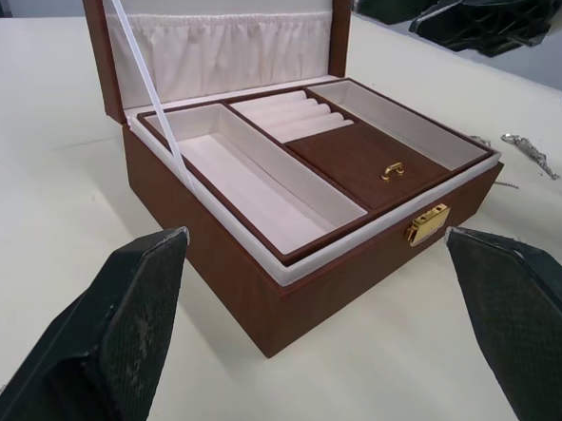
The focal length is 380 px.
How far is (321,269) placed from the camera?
171 millimetres

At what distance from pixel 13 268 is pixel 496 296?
238 millimetres

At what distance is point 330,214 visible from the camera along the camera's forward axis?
0.700 ft

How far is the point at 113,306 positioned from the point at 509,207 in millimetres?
346

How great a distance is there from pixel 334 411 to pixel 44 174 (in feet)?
0.858

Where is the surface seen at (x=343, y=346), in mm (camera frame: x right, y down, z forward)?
(33, 72, 199)

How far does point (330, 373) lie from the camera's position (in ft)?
0.609

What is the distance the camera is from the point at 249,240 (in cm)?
16.9

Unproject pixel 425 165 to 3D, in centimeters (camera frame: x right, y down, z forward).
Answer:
(9.5, -2.9, 24.3)

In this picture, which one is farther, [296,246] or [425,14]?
[296,246]

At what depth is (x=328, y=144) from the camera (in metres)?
0.249

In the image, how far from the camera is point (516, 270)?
0.234 feet

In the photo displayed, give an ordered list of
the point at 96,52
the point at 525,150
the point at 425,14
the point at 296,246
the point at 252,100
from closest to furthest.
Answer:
the point at 425,14 → the point at 296,246 → the point at 96,52 → the point at 252,100 → the point at 525,150

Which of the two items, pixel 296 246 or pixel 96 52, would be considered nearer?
pixel 296 246

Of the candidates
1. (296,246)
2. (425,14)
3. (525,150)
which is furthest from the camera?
(525,150)

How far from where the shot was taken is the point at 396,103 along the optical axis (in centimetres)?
33.0

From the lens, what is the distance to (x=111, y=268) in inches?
2.77

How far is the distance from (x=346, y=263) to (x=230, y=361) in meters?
0.074

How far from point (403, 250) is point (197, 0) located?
0.228m

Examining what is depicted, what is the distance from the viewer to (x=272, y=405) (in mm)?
171

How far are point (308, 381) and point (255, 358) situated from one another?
0.092ft

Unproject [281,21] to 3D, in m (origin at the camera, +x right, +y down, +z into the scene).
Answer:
(0.001, -0.164, 0.319)
